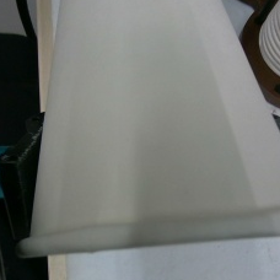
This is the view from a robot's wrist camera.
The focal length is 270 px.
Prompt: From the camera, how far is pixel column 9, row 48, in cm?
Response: 42.7

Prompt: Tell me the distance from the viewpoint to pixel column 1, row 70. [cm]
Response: 38.6

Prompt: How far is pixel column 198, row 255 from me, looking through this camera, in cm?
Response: 18.7

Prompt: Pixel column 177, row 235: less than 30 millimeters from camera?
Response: Nope.

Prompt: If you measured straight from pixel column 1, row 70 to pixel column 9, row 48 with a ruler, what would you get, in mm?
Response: 63

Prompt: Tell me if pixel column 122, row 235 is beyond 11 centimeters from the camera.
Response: Nope.

